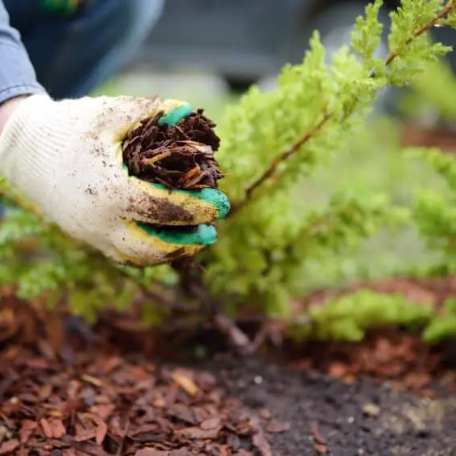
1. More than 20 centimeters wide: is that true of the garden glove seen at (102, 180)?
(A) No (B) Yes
(A)
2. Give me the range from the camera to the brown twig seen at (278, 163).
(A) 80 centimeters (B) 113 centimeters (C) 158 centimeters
(A)
